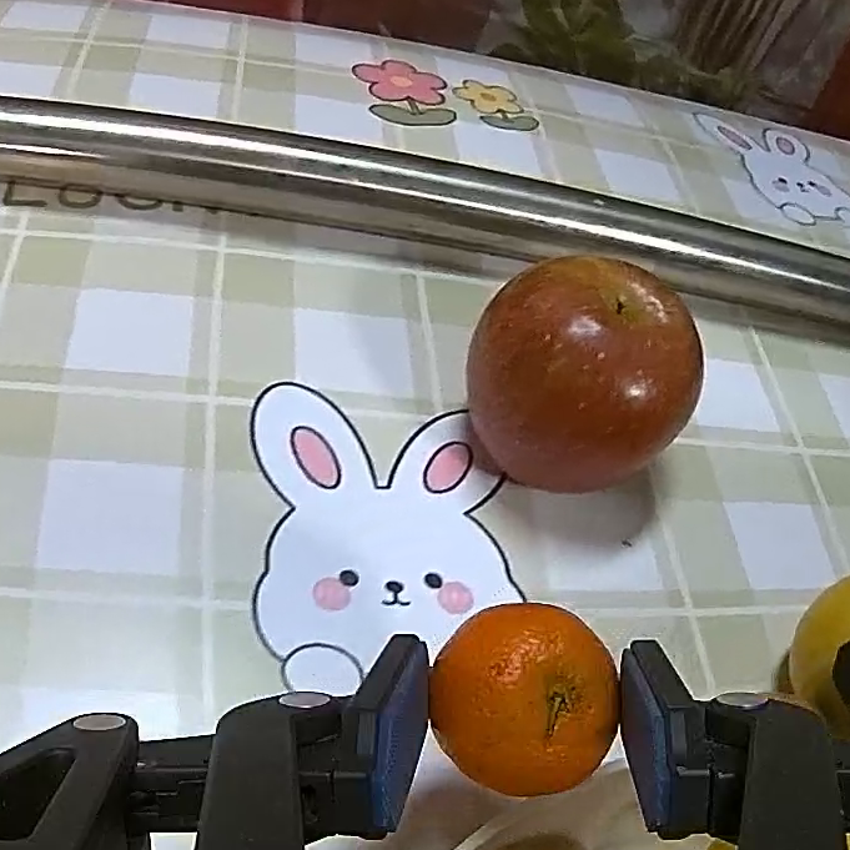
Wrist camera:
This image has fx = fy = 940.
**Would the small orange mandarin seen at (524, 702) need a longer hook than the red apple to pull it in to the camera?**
no

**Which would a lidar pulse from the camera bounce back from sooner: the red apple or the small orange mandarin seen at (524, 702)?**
the small orange mandarin

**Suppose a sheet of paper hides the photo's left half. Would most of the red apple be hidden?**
no

